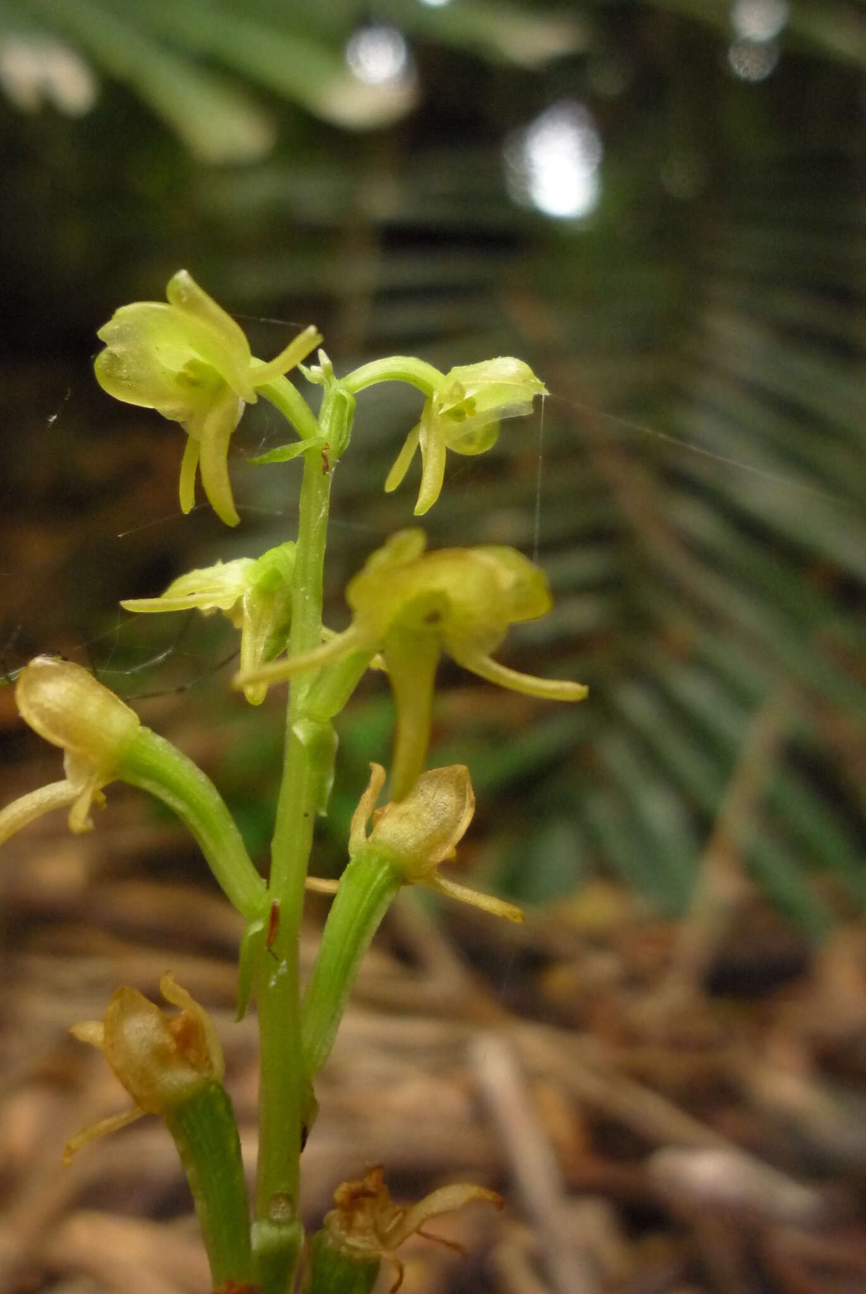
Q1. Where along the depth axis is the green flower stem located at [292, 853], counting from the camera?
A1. 7.3 cm

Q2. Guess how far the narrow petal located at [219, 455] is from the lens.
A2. 7.8 cm

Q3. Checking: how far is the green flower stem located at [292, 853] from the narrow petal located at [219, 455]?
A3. 1.9 cm

